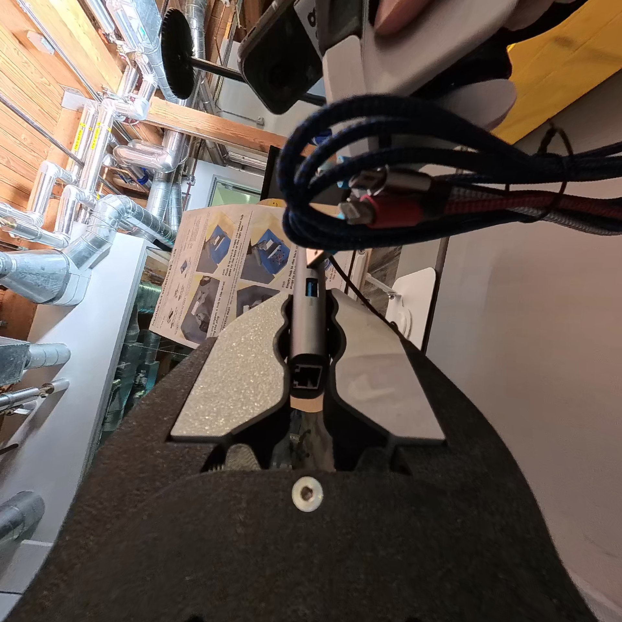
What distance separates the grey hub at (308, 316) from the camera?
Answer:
10cm.
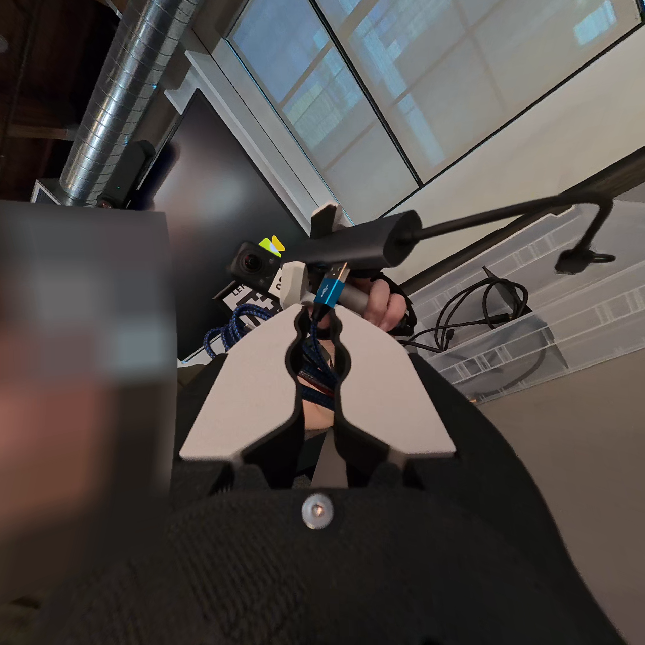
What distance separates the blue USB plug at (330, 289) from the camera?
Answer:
14cm.
